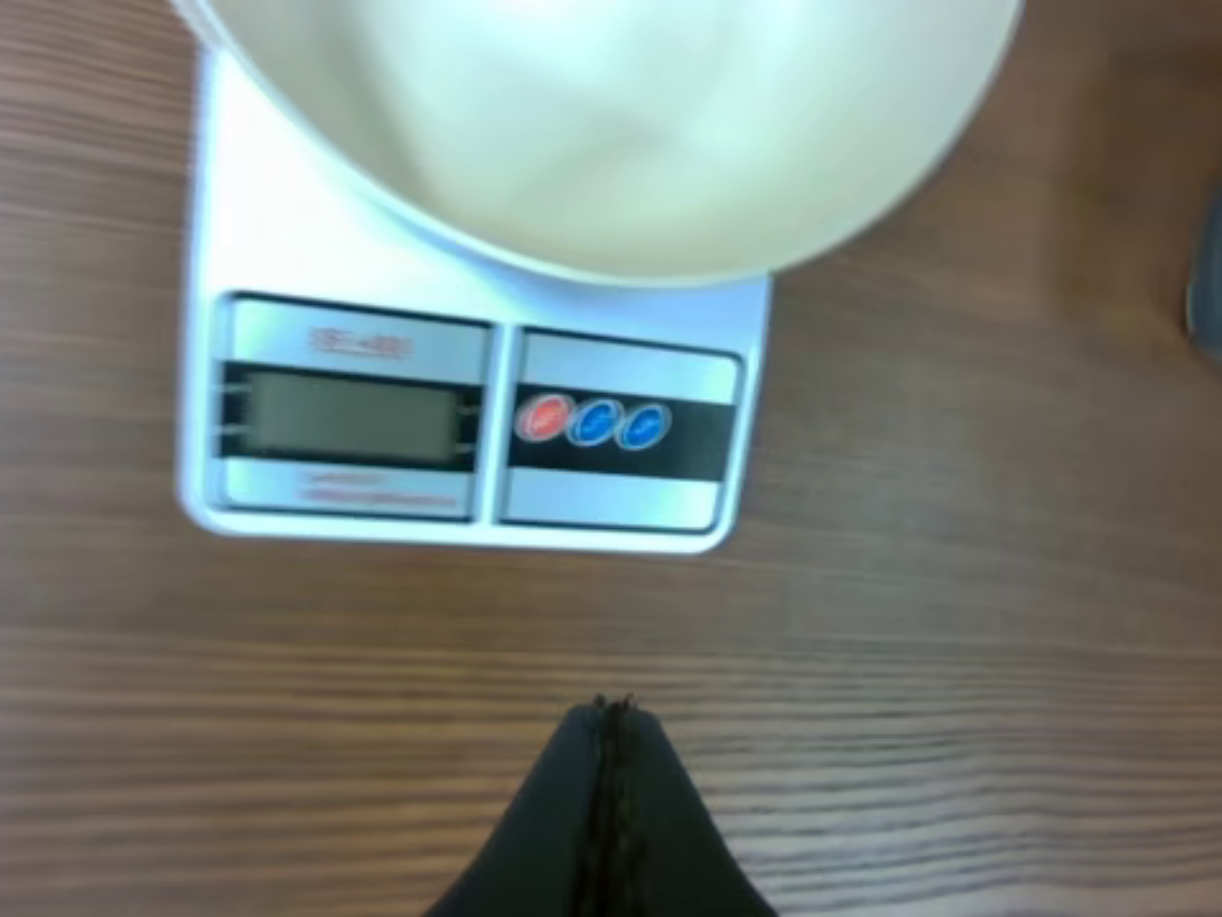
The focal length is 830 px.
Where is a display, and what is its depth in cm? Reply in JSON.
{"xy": [322, 416], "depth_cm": 21.2}
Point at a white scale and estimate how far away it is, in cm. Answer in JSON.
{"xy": [446, 398], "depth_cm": 22.0}
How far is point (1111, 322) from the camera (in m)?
0.313
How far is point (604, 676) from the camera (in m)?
0.264
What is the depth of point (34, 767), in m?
0.217
